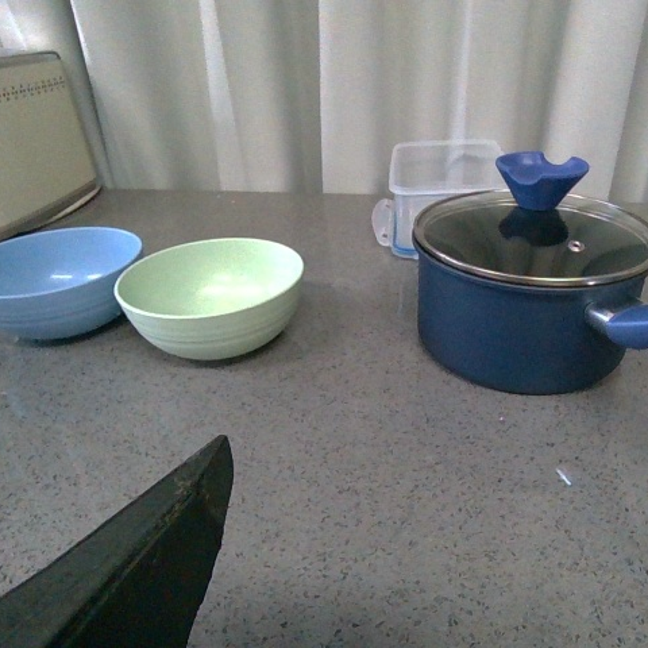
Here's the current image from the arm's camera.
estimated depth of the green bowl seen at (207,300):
0.446 meters.
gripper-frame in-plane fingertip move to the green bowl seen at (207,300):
Left by 0.168 meters; down by 0.132 meters.
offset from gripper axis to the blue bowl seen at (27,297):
Left by 0.262 meters; down by 0.093 meters.
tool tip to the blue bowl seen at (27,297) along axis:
0.249 meters.
